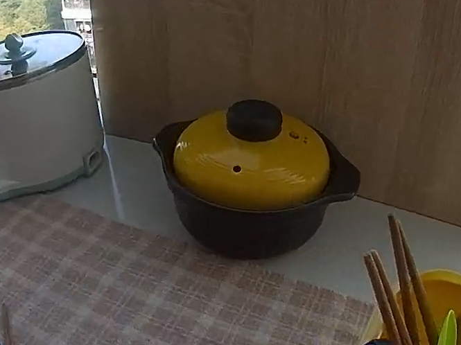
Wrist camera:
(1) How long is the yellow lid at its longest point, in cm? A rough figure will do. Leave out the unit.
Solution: 14
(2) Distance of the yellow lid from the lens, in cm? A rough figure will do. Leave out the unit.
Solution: 35
